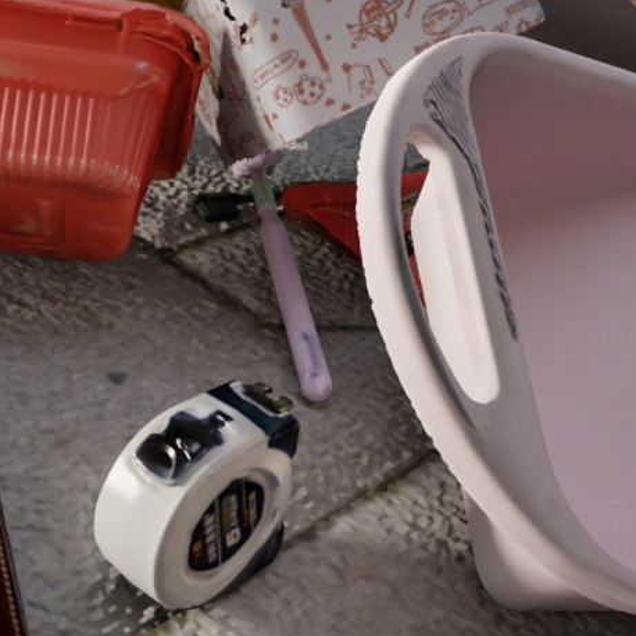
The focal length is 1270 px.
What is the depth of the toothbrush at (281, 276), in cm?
60.7
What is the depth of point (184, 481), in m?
0.403
